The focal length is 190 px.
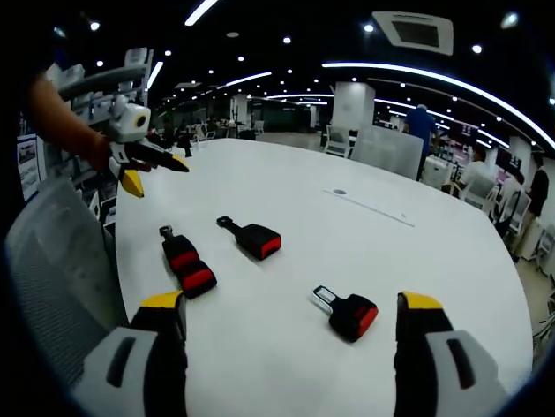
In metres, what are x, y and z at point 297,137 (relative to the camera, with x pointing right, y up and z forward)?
(0.630, 2.256, 5.590)

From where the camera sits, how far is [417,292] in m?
0.21

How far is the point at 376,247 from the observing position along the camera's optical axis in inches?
12.40

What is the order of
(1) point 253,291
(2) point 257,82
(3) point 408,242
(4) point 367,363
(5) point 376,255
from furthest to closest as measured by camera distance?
(2) point 257,82
(3) point 408,242
(5) point 376,255
(1) point 253,291
(4) point 367,363

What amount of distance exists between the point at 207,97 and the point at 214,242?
7.21 m

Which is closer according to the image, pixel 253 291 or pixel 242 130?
pixel 253 291

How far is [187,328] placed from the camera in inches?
6.52

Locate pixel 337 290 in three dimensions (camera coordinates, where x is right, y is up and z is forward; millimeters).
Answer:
(83, -113, 231)

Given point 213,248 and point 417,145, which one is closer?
point 213,248

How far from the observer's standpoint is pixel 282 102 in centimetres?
594.0

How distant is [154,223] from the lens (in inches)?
14.15

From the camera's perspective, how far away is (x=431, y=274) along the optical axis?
0.24m

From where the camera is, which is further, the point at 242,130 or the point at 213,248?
the point at 242,130

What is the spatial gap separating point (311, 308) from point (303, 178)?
1.695 ft

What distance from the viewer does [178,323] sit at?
2.97 inches

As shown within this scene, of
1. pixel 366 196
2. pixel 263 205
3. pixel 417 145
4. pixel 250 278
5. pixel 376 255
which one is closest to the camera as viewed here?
pixel 250 278

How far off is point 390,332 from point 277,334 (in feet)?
0.46

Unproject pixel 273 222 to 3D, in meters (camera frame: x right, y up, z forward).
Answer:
(-0.007, -0.028, 0.387)

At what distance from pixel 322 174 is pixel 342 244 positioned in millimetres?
455

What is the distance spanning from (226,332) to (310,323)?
9.7 centimetres

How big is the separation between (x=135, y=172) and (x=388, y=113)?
285.62 inches

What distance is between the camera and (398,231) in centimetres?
36.8

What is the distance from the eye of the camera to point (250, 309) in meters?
0.20
